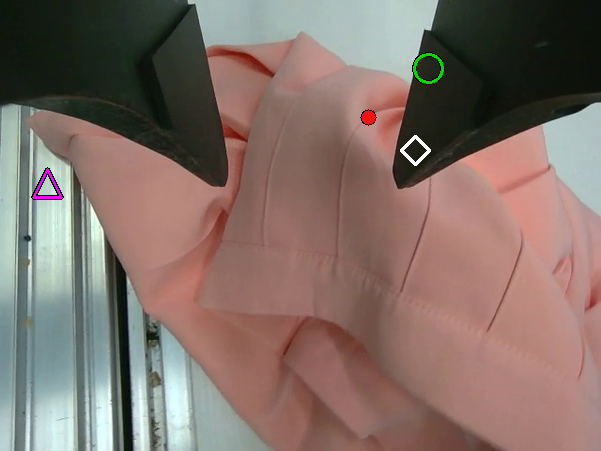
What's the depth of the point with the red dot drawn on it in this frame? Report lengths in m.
0.204

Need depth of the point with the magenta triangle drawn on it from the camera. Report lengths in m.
0.224

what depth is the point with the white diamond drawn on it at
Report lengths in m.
0.126

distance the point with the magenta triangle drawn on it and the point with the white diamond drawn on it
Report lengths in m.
0.218

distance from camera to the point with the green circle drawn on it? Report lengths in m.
0.114

